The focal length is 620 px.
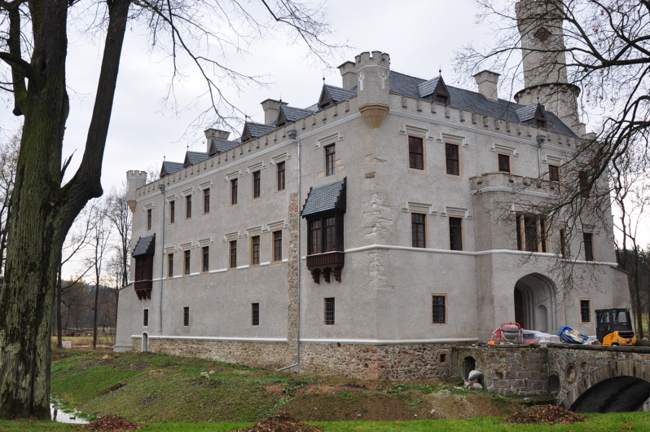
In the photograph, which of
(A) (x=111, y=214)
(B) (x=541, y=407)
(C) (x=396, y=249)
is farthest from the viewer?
(A) (x=111, y=214)

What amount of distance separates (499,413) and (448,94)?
45.7 ft

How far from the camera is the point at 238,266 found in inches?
1199

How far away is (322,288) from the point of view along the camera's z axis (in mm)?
25027

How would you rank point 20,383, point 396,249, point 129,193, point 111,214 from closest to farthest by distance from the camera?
point 20,383, point 396,249, point 129,193, point 111,214

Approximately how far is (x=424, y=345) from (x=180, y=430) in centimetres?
1419

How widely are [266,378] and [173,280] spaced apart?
49.4ft

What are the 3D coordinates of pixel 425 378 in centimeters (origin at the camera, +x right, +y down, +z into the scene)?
(373, 605, 2324)

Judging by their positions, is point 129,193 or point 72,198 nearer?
point 72,198

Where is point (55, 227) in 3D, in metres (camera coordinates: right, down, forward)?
(-4.59, 0.20, 10.43)

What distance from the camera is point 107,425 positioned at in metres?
10.4

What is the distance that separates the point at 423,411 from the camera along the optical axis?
17856mm

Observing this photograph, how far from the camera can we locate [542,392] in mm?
21841

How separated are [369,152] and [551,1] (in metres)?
12.5

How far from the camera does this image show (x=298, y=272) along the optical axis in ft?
86.1

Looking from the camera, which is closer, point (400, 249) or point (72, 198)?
point (72, 198)

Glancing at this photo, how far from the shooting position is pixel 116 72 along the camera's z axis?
432 inches

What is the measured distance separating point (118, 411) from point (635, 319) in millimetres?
31465

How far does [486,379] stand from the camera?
2202 cm

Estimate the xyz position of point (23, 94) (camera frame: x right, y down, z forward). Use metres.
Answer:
(-5.46, -2.19, 11.07)

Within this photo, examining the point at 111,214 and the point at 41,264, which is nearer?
the point at 41,264

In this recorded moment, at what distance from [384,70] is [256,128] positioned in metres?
11.1

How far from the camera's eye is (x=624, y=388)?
20498mm
